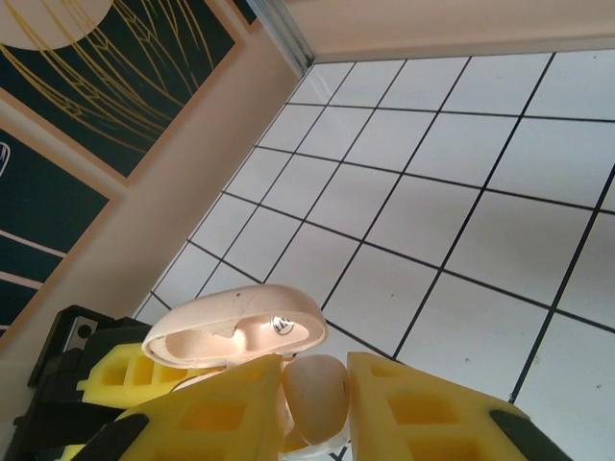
<question>How far is the surface at (516, 351) from where the picture was taken? Use cm.</question>
<answer>30.6</answer>
<question>What's the depth of the surface at (452, 241) in this frame? Use cm.</question>
<answer>38.5</answer>
<question>Could you figure out which of the surface at (212, 265) and the surface at (343, 24) is farther away?</question>
<answer>surface at (343, 24)</answer>
<question>Seen from the camera, which is farther off, the surface at (463, 202) or the surface at (256, 375)?</question>
<answer>surface at (463, 202)</answer>
<question>How far into the scene is the surface at (124, 424), counting from the camera? Use cm.</question>
<answer>6.1</answer>
